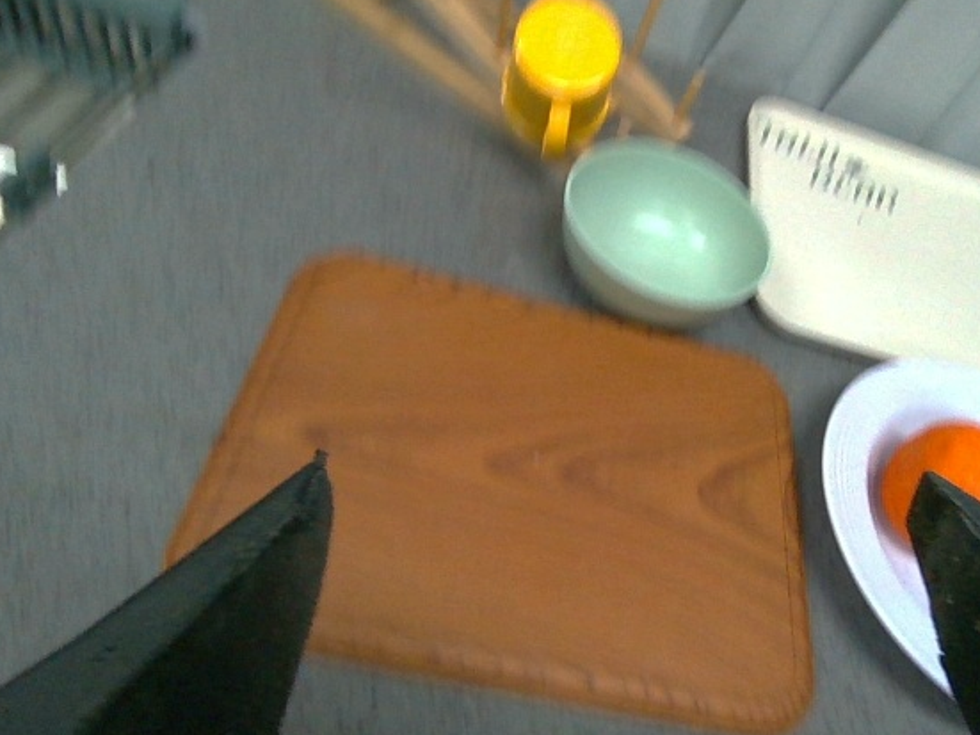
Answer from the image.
1. What is the maximum extent of the wooden board @ <568, 524>? A rough figure will do. Spell it out.
two hundred ninety-nine millimetres
